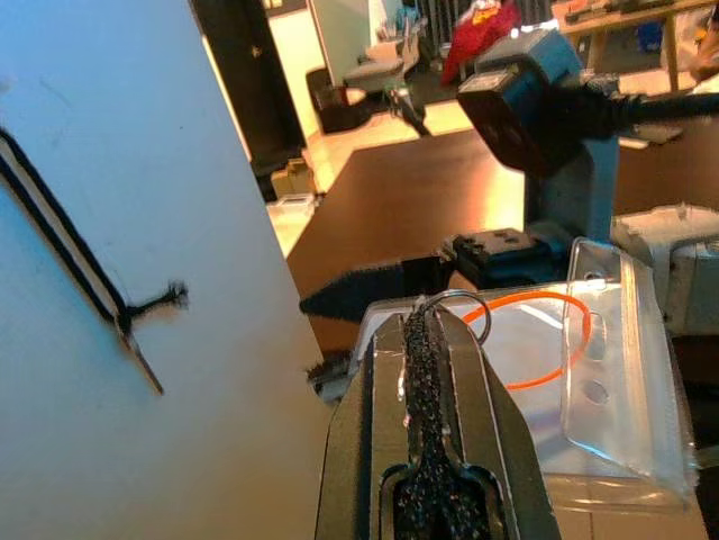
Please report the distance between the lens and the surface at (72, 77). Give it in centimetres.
~20.6 cm
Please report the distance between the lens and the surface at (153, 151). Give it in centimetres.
~24.8 cm
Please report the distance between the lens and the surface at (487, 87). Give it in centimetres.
~17.9 cm
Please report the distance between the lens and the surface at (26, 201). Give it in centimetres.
~18.3 cm
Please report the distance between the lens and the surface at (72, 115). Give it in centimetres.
~20.5 cm
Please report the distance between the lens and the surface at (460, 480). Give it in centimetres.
~6.4 cm
